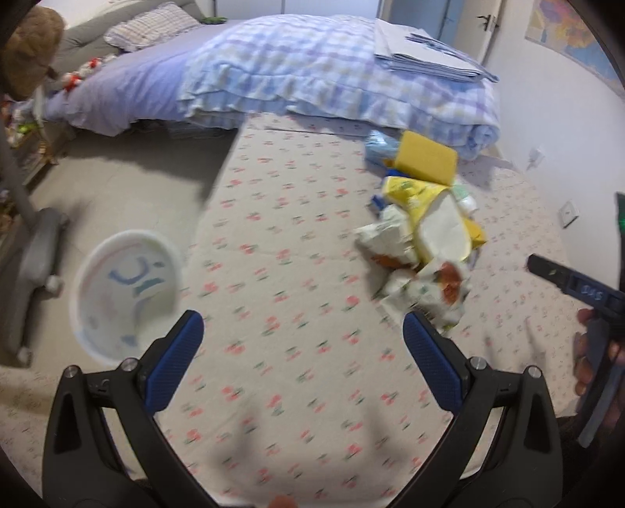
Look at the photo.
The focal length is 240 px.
From where this photo was taken, how far away is the spot at pixel <251, 386> in centimeters? Reply in plain English. Answer: From the lens, the spot at pixel <251, 386> is about 19.1 cm away.
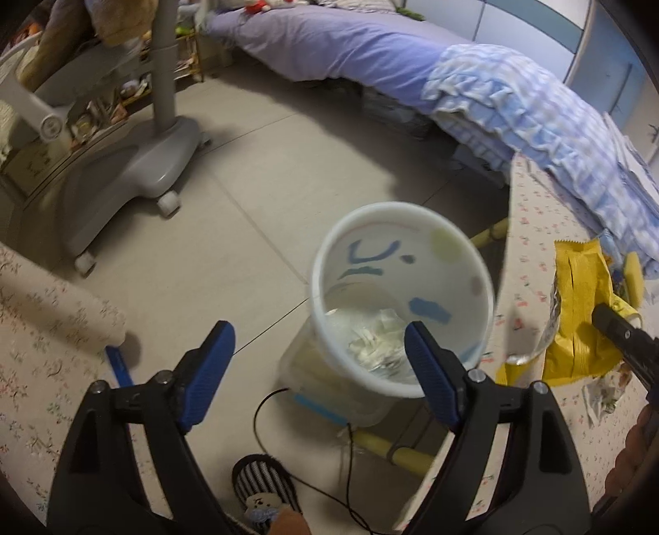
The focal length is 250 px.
From where this photo was taken, how far away is the spot at pixel <185, 190> in centimeters? Reply in plain English. Answer: From the lens, the spot at pixel <185, 190> is about 64.0 cm away.
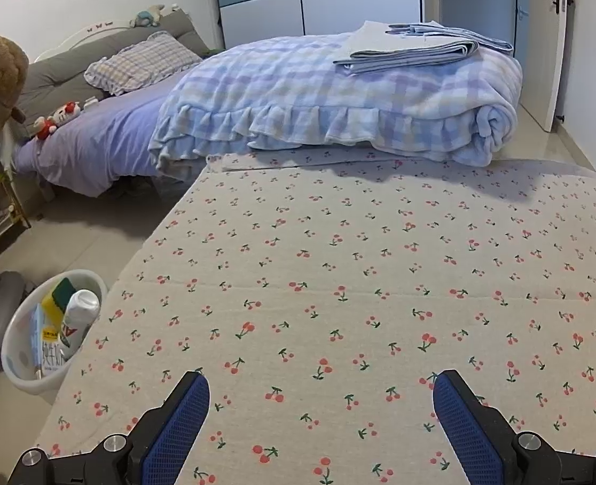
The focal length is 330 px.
From where this photo was taken, how far away is the spot at pixel <438, 91> in centimeters? Reply in plain English. Answer: From the lens, the spot at pixel <438, 91> is about 40.3 cm away.
